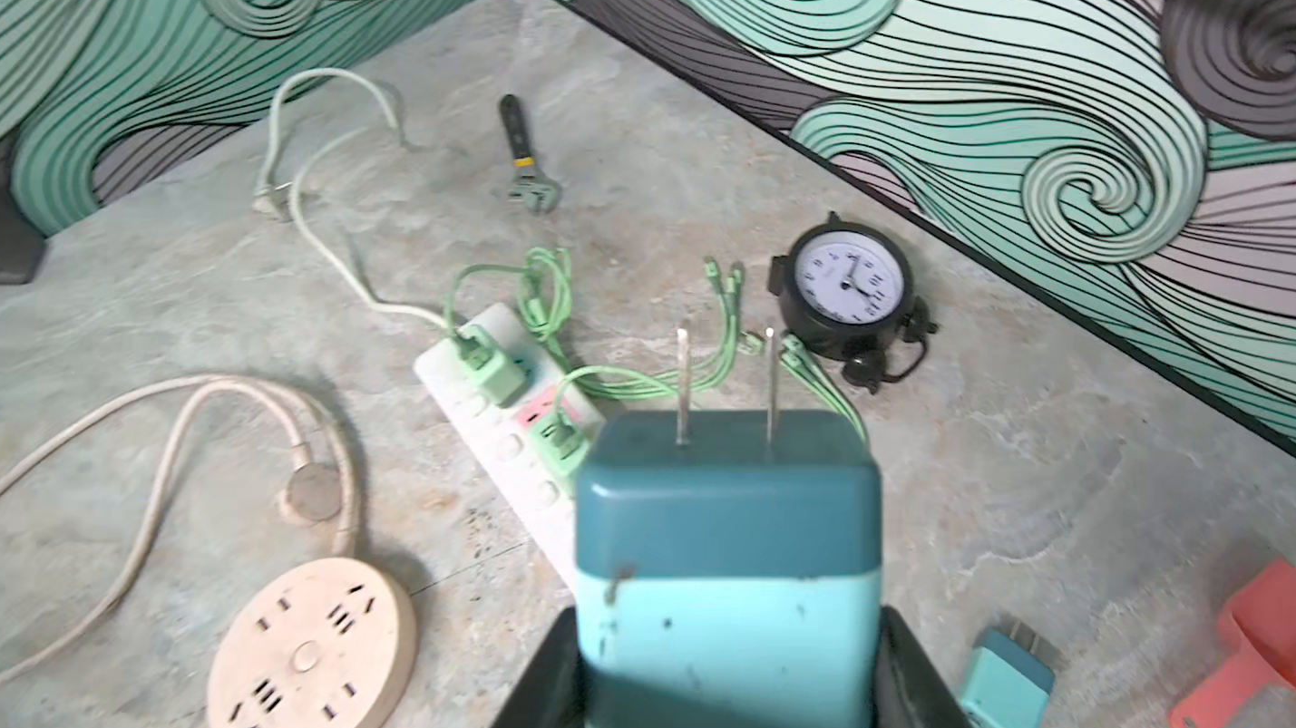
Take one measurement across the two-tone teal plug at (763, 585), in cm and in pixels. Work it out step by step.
True size ≈ 3.9 cm
Endpoints: (575, 585), (881, 585)
Apparent size = 881 − 575 = 306 px
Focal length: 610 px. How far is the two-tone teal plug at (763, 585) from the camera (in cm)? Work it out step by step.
Distance from the camera = focal length × true size / apparent size = 610 × 3.9 / 306 = 7.8 cm
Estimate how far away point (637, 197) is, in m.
0.579
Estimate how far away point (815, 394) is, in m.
0.476
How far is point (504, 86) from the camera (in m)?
0.657
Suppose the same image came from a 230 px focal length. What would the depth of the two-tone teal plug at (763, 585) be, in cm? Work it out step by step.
Distance from the camera = focal length × true size / apparent size = 230 × 3.9 / 306 = 2.9 cm
